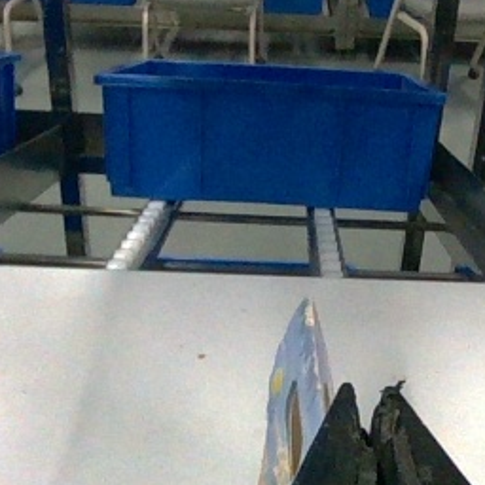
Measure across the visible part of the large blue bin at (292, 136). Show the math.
True size ≈ 45.1 cm
Opposite edges: (104, 127), (433, 143)
Size in pixels = √((433 − 104)² + (143 − 127)²) = 329 px
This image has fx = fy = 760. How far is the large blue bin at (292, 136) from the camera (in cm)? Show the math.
Distance = focal length × true size ÷ size in pixels = 760 × 45.1 ÷ 329 = 104.2 cm
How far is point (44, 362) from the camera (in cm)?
53.4
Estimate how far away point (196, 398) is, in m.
0.51
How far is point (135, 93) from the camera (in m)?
1.02
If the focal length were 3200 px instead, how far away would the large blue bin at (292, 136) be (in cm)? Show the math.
Distance = focal length × true size ÷ size in pixels = 3200 × 45.1 ÷ 329 = 438.7 cm
